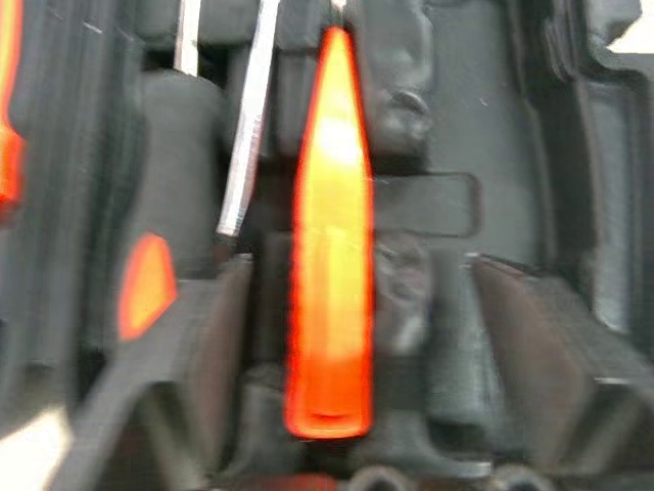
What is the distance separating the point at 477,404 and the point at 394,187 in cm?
6.5

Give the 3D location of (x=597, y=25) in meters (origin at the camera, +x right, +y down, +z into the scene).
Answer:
(0.069, -0.057, 0.099)

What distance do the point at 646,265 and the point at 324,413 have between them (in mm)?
82

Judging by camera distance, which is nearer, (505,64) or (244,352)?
(244,352)

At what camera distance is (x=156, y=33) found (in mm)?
114

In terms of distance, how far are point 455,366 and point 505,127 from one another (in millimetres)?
72

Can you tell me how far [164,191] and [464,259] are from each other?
8.3 cm

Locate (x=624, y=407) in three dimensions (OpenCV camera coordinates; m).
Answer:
(0.046, 0.024, 0.060)

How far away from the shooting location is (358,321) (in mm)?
94

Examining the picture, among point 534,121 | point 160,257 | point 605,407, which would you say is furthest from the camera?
point 534,121

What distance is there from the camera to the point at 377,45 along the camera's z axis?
108 millimetres

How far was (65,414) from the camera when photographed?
0.091 meters

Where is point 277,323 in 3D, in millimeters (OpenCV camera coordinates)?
(-12, 19, 104)

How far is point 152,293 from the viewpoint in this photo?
9.3cm

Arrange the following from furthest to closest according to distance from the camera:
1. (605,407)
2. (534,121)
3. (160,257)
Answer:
(534,121), (160,257), (605,407)

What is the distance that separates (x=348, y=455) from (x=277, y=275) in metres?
0.047

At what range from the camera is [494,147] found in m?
0.122

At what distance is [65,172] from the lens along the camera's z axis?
0.101 metres

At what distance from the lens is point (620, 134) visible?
0.099 metres

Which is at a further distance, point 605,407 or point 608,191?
point 608,191

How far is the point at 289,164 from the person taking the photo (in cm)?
11.1

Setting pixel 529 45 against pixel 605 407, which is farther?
pixel 529 45
